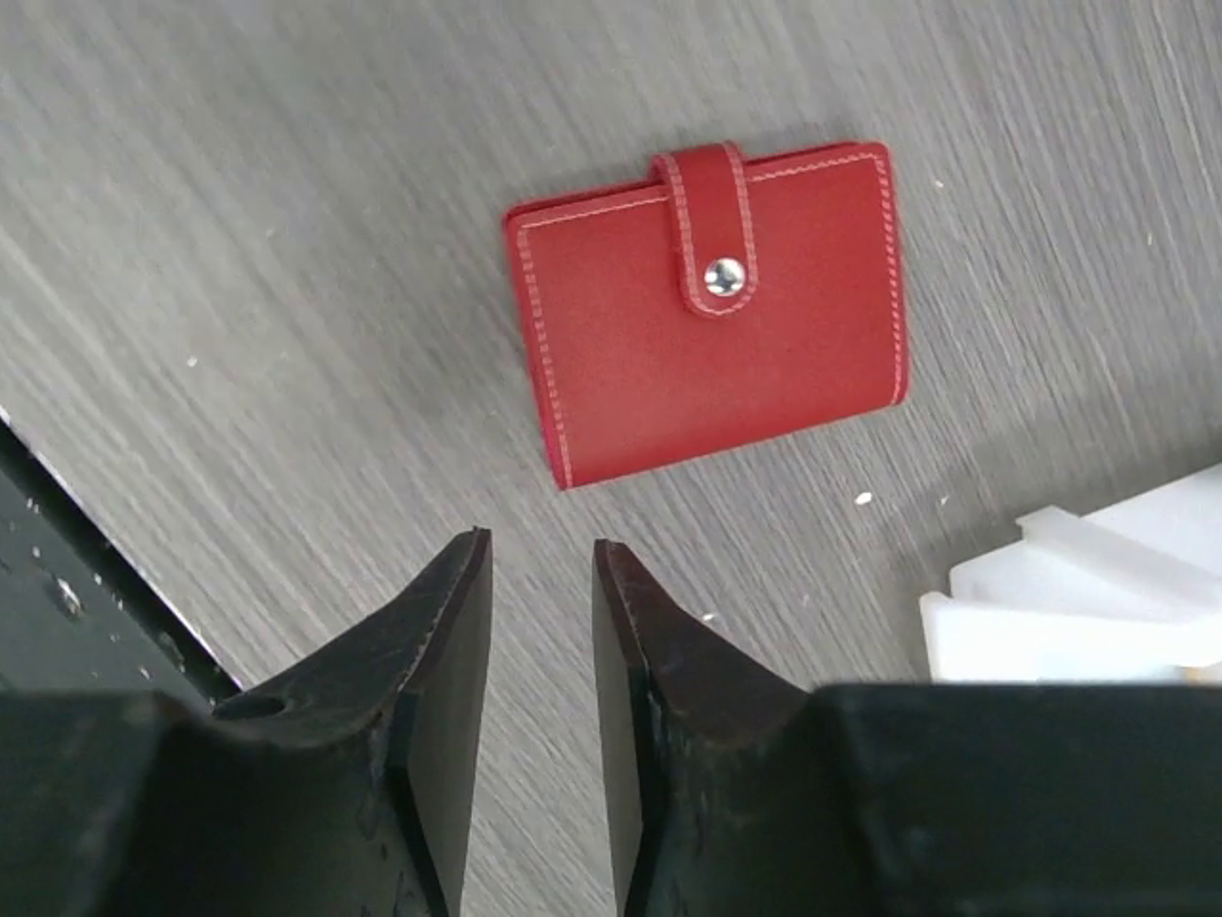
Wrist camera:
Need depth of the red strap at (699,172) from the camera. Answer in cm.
About 20.7 centimeters
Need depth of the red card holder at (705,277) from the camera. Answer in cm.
About 21.2 centimeters
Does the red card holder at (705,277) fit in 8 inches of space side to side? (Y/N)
Y
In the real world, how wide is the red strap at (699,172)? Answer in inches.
About 0.8 inches
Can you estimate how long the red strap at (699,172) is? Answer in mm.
About 42 millimeters
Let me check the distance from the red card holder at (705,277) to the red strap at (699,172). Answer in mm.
About 26 millimeters
